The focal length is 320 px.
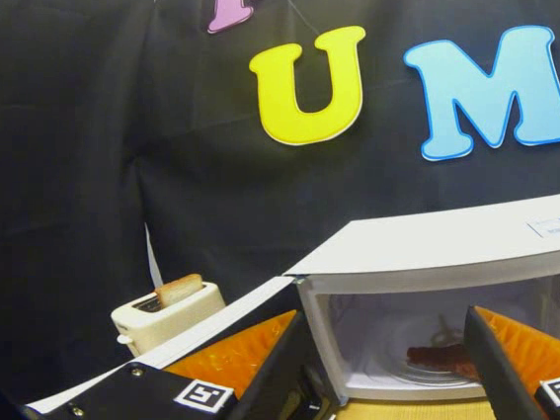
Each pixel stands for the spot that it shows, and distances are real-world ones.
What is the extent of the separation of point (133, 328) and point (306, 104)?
62.6 cm

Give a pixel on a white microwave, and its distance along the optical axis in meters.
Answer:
(514, 254), 0.198 meters

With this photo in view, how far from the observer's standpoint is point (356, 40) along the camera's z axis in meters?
0.631

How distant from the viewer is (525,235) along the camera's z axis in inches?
9.09

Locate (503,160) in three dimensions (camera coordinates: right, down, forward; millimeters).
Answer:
(419, -107, 501)

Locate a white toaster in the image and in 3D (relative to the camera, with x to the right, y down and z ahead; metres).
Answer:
(163, 313), at (-0.192, 0.180, 0.459)

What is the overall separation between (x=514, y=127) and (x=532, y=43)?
22.0 cm

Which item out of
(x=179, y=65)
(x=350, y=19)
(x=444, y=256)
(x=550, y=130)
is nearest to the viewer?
(x=444, y=256)

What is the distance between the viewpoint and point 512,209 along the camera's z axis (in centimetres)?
34.8

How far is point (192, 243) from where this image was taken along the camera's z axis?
894 mm

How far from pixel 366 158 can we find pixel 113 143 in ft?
2.403

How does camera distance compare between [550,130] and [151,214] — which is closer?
[550,130]

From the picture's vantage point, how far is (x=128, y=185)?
36.05 inches

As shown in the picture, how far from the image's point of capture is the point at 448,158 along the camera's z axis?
0.566 meters

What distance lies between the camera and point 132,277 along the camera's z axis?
2.946 ft

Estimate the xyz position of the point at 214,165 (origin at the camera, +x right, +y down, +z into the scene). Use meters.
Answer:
(-0.174, -0.126, 0.827)

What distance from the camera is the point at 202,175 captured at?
0.850 m

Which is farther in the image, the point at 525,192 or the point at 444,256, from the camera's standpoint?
the point at 525,192

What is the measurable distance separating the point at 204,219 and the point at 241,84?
1.353ft
